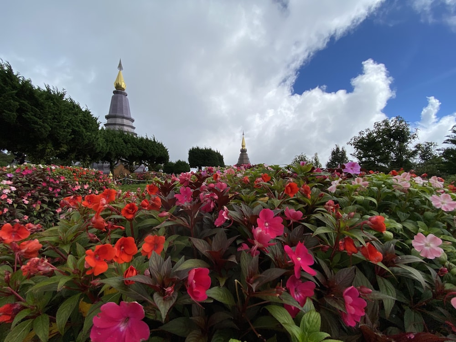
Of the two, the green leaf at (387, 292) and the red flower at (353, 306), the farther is the green leaf.
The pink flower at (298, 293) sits 394 millimetres from the camera.
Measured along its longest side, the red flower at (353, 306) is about 57 millimetres.
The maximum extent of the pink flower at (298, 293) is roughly 55 millimetres.
